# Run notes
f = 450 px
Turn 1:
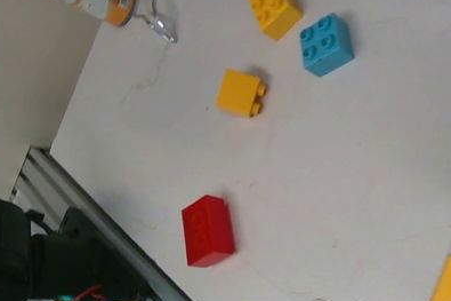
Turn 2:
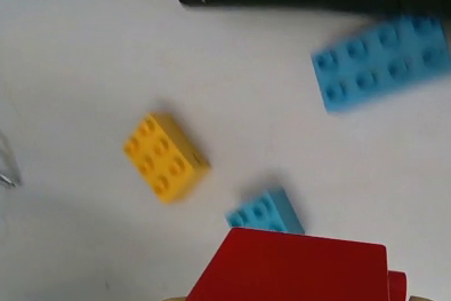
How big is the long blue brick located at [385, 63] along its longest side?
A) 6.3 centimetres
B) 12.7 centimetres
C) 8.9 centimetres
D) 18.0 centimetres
A
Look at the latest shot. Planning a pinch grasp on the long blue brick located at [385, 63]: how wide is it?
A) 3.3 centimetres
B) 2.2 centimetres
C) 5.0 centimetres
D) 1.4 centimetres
A
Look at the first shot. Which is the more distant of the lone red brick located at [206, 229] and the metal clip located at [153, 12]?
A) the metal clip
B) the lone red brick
A
